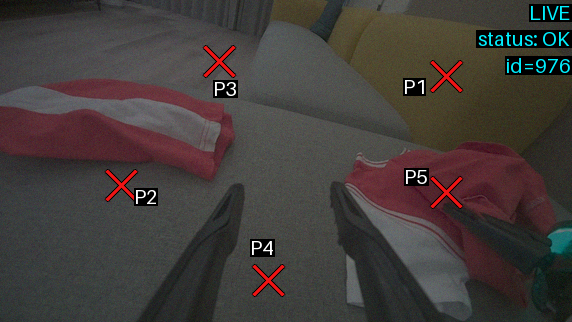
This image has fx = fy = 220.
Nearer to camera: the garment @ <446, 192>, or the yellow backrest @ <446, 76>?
garment
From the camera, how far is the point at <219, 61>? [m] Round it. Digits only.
1.79
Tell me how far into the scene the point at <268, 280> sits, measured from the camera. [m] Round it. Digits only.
0.17
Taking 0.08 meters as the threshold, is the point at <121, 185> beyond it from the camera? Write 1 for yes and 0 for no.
1
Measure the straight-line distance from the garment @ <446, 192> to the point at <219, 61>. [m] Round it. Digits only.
1.96
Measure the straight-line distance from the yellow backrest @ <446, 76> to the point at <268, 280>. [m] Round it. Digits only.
0.81
